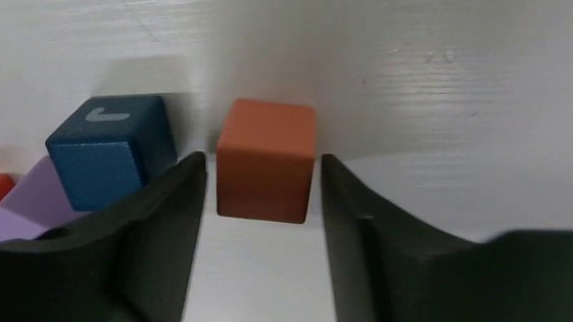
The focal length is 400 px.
Toward the dark blue block @ (x=110, y=149), the purple block @ (x=18, y=211) must move in the image in this vertical direction: up.
Vertical direction of the orange block @ (x=267, y=159) from the purple block @ (x=18, y=211) in the frame: up
Decreasing the gripper's distance from the dark blue block @ (x=110, y=149) requires a lateral move to the left.
The dark blue block @ (x=110, y=149) sits, compared with the orange block @ (x=267, y=159), to the left in the photo.
If the robot picked up the dark blue block @ (x=110, y=149), it would carry it to the purple block @ (x=18, y=211) by moving it to the left in the frame.
